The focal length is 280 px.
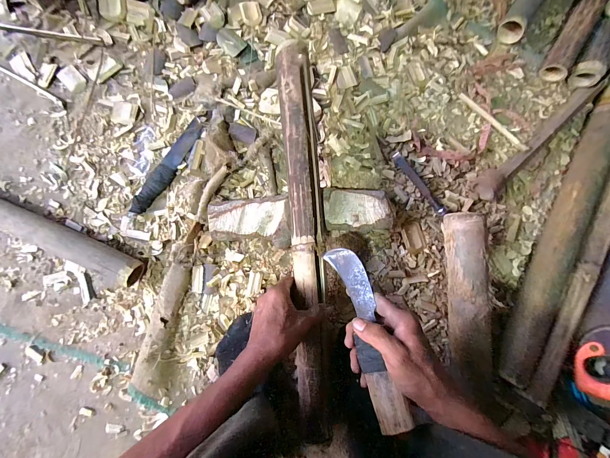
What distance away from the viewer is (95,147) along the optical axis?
53.9cm

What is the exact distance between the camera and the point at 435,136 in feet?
1.899

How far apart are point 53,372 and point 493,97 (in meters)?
1.004

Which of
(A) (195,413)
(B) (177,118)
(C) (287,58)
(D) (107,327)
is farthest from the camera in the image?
(B) (177,118)

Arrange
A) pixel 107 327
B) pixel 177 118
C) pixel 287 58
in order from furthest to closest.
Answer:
pixel 177 118 → pixel 107 327 → pixel 287 58

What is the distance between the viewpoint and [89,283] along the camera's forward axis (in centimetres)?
49.9

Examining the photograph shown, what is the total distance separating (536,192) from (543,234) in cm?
9.6

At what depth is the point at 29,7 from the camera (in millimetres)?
563

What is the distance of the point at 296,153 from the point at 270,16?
357 millimetres

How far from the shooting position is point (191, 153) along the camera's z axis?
546 mm

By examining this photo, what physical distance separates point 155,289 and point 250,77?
1.465 feet

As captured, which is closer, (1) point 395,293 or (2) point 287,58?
(2) point 287,58

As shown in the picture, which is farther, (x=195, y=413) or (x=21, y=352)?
(x=21, y=352)

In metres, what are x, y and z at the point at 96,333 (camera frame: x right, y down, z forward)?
(-0.370, 0.185, 0.494)

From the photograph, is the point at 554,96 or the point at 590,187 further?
the point at 554,96

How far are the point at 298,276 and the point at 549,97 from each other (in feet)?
2.198

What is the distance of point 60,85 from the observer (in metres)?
0.551

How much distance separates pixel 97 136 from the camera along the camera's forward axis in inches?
21.27

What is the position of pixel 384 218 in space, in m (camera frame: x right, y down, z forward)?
(0.141, -0.019, 0.496)

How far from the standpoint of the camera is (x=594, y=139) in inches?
21.65

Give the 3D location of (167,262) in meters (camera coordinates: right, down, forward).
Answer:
(-0.252, 0.062, 0.510)

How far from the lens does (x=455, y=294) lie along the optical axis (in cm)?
47.9

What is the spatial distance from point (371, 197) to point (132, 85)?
20.70 inches
